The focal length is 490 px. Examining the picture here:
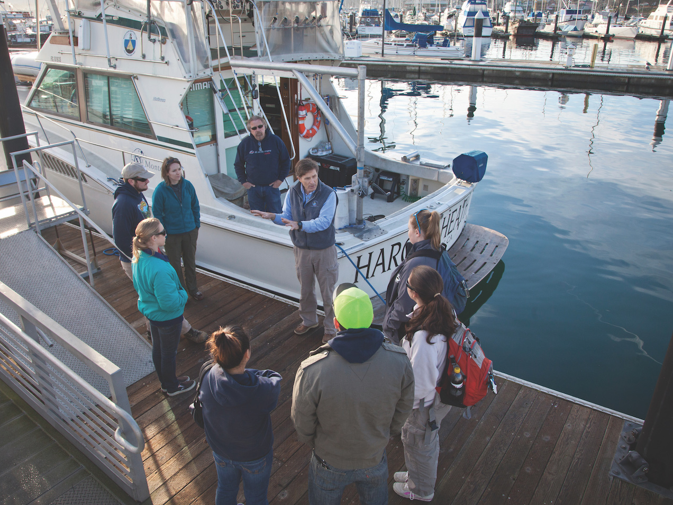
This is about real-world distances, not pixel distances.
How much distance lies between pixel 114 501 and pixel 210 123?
4.88 m

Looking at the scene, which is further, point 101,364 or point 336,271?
point 336,271

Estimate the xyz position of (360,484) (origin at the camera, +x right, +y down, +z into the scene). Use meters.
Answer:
(0.11, 1.12, 2.37)

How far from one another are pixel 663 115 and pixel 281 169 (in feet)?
60.4

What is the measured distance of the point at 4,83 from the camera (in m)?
6.40

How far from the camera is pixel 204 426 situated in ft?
7.91

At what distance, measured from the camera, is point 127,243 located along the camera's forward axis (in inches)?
166

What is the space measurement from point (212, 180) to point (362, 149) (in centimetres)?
249

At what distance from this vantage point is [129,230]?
4173 mm

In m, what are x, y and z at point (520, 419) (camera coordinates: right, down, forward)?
(1.40, 1.27, 3.81)

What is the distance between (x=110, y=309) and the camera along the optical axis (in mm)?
4408

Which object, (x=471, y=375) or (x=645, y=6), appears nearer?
(x=471, y=375)

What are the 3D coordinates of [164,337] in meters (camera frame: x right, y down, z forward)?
(-1.22, 0.61, 3.42)

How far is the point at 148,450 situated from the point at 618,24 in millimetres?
63864

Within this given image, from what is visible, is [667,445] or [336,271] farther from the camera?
[336,271]

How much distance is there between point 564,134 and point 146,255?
16.4 metres

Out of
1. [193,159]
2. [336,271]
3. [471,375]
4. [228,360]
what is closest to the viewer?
[228,360]

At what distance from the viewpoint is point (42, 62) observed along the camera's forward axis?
7.42m

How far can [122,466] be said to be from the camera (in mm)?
2670

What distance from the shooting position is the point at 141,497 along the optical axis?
2790mm

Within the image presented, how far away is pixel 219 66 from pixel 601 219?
8.30m

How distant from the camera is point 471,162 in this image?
633cm

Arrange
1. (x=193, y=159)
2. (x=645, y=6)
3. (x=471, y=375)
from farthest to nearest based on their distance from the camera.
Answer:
(x=645, y=6) > (x=193, y=159) > (x=471, y=375)
